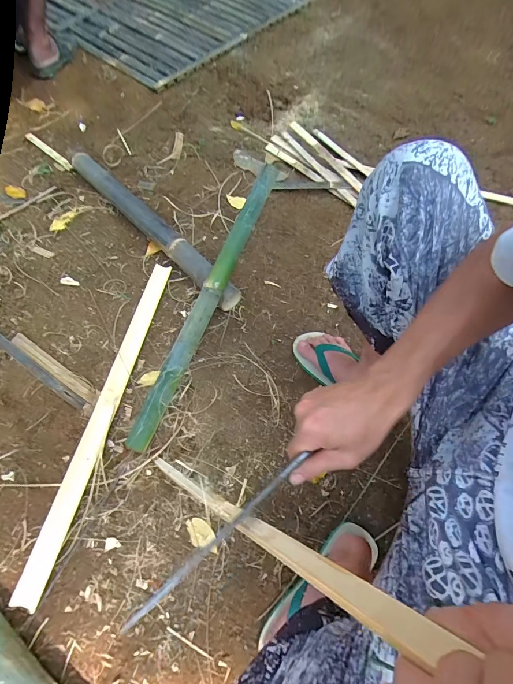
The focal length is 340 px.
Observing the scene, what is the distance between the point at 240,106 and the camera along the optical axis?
4.154 ft

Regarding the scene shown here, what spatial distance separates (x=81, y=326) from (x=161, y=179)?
545 millimetres

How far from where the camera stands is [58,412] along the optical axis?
2.426 feet

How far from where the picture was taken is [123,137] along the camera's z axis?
117.4 centimetres

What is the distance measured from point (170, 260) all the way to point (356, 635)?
836mm

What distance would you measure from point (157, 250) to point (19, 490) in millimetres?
639

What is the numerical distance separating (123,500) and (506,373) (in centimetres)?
69.0

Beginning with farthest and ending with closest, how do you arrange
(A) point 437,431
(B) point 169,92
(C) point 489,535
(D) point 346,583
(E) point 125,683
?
(B) point 169,92 → (E) point 125,683 → (A) point 437,431 → (C) point 489,535 → (D) point 346,583

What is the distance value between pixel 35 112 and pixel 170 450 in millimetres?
1403

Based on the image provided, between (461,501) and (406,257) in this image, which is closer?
(461,501)

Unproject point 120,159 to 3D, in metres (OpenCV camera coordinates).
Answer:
(-0.440, -0.591, 1.091)

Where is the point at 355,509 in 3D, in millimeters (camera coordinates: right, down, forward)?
(192, 325, 653)

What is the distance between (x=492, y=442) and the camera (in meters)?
0.373

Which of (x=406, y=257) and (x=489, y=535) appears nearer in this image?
(x=489, y=535)

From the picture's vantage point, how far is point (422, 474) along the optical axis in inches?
17.14

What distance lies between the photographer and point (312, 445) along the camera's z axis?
0.329 meters

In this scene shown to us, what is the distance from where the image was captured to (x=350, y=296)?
23.99 inches

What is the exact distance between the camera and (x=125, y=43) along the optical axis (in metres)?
1.473

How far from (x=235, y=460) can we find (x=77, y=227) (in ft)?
2.610

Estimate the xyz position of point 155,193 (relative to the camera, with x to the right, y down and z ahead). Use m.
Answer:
(-0.313, -0.457, 1.042)

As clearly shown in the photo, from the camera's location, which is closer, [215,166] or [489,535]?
[489,535]

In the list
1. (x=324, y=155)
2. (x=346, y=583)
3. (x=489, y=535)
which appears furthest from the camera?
(x=324, y=155)

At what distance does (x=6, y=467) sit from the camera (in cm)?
69.1
